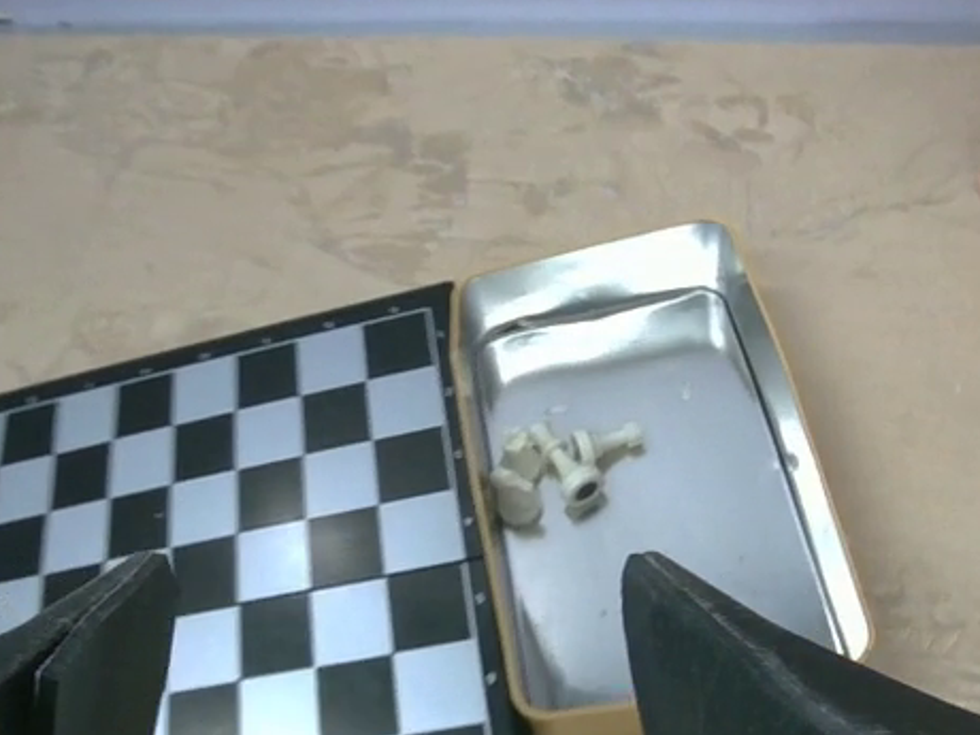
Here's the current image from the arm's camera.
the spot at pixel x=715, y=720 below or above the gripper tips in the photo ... below
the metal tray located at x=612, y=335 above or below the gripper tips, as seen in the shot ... above
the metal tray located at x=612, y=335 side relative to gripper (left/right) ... right
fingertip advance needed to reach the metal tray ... 224 millimeters
